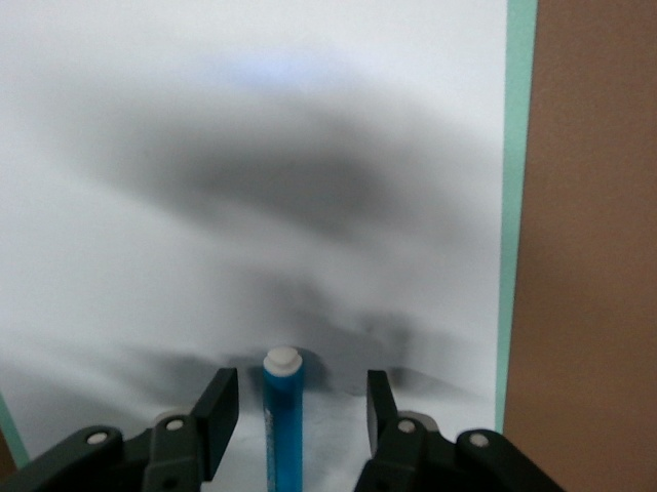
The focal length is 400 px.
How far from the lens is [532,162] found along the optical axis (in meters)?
0.144

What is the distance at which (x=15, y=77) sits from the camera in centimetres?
13.0

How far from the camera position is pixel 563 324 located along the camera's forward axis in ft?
0.542

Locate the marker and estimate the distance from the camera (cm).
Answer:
(282, 420), 16.1 cm

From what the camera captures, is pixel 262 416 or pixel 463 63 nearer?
pixel 463 63

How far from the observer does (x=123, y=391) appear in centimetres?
16.9

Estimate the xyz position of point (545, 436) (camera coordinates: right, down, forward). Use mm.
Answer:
(100, 88, 184)

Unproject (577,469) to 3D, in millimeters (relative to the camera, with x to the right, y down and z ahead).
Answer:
(119, 108, 191)

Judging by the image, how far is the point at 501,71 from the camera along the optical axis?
5.23 inches

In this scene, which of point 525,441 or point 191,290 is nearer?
point 191,290

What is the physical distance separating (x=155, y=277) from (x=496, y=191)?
0.435ft

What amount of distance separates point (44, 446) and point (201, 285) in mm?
111

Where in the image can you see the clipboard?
(258, 154)

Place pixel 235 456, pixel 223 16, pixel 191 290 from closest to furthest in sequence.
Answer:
1. pixel 223 16
2. pixel 191 290
3. pixel 235 456

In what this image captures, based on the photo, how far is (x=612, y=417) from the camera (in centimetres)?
18.1

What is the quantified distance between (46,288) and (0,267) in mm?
18

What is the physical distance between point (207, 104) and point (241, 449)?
0.485ft

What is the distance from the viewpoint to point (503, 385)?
17.3cm

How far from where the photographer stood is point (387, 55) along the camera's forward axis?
131 mm
